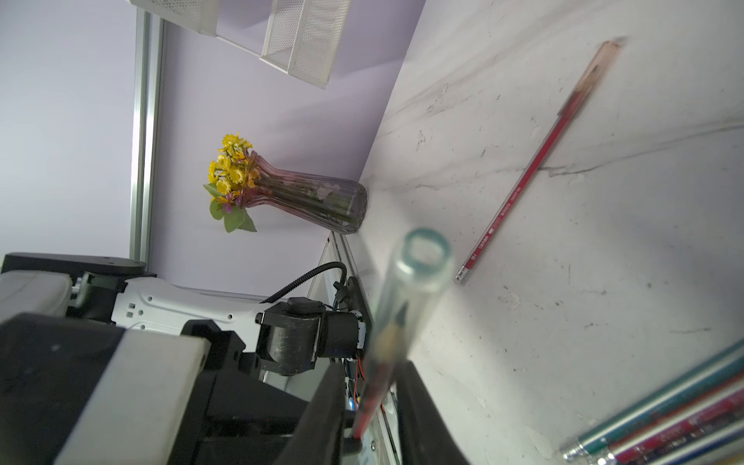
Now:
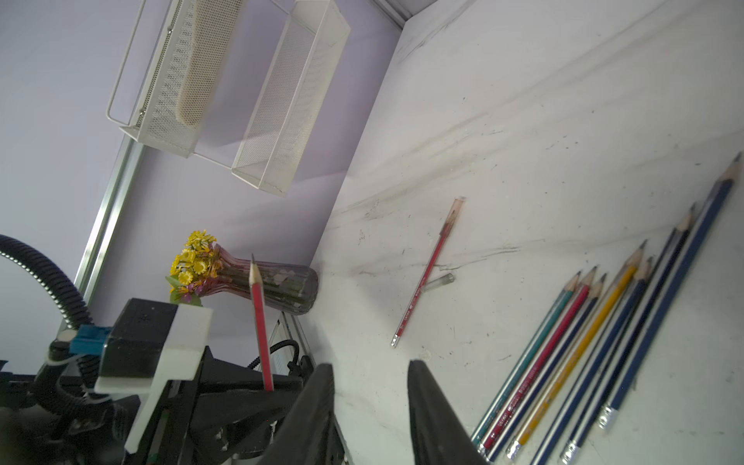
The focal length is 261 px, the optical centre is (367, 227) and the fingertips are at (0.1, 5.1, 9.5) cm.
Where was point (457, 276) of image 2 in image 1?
[584, 183]
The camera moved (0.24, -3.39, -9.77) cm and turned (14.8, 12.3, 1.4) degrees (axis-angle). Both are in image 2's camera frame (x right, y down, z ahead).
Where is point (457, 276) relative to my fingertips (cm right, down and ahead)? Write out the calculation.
Match in image 1: (584, 183)
Lens distortion: small
With the camera's turn undone = (584, 183) rotated by (-14.8, -12.3, -1.4) degrees = (501, 249)
Parallax in x = 501 - 457 = 44 px
Pixels from centre = 501 - 367 = 134 px
Depth = (focal length * move right - pixels from centre * move ahead) / parallax = (261 * 0.24 - 134 * (-9.77)) / 44 = (62.64 - (-1309.18)) / 44 = 1371.82 / 44 = 31.2 cm
Right of the camera ~ 10.8 cm
Down from the camera ~ 5.5 cm
From the fingertips = (right, down, depth) - fingertips = (10.8, 5.5, 31.2) - (0.1, 5.1, 9.5) = (10.7, 0.4, 21.7) cm
Between the fingers? no
